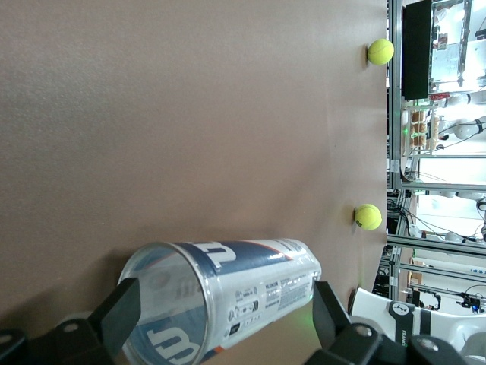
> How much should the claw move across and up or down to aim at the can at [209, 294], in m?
left by 0.008 m, up by 0.007 m
